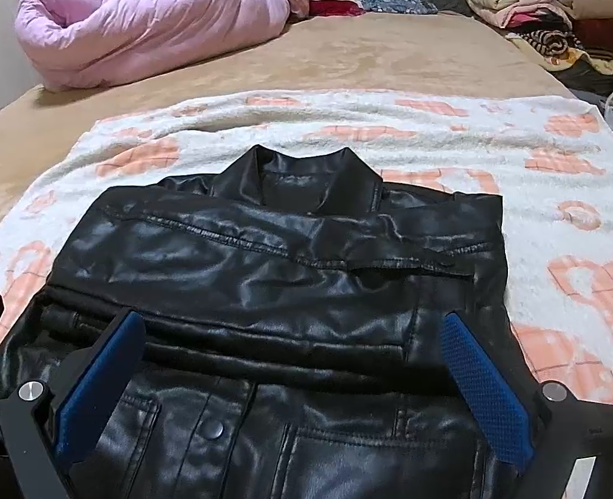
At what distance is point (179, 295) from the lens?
285 millimetres

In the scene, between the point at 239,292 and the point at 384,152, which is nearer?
the point at 239,292

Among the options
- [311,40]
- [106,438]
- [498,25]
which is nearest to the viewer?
[106,438]

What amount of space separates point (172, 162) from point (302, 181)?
20.6 centimetres

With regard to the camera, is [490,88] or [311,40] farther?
[311,40]

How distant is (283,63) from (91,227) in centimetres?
69.2

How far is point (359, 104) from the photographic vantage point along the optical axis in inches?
22.92

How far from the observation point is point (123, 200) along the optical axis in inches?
14.97

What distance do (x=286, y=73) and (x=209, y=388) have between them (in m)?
0.738

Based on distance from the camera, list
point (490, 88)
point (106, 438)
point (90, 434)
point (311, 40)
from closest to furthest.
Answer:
point (90, 434) < point (106, 438) < point (490, 88) < point (311, 40)

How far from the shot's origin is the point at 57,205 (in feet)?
1.449

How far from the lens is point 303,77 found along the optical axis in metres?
0.747

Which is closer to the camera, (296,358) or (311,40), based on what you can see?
(296,358)

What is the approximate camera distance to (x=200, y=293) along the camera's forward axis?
11.33 inches

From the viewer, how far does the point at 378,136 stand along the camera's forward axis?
0.498m

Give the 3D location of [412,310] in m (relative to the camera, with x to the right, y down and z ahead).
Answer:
(0.074, 0.044, 0.248)

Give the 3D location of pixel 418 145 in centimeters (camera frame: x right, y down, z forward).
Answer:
(15.8, -14.3, 48.5)

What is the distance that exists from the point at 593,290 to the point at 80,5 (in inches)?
54.25

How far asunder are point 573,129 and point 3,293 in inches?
35.52

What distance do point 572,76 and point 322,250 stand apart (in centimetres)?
153.8

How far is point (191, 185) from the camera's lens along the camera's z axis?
0.424 metres

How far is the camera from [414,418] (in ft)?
0.735

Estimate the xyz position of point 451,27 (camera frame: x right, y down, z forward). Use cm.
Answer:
(59.0, -86.1, 117.4)
